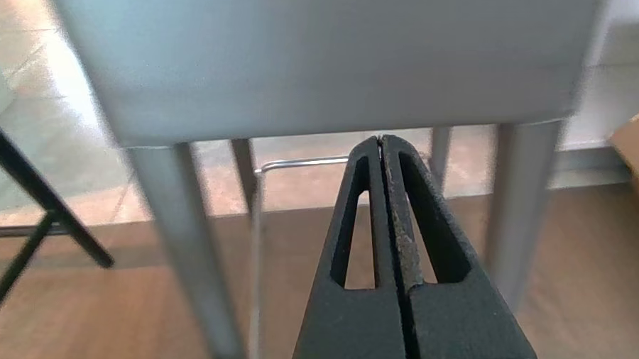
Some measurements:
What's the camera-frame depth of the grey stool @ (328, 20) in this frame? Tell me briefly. The grey stool @ (328, 20) sits about 303 mm away.
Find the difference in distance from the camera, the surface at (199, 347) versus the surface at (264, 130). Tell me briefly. Just about 463 mm.
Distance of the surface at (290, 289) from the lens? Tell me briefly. That's 897 mm.
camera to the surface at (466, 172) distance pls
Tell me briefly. Estimated at 1091 mm.
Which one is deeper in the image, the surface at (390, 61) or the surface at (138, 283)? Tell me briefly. The surface at (138, 283) sits farther back.
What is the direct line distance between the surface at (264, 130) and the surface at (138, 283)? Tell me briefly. approx 700 mm
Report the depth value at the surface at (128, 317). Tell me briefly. It's about 883 mm away.
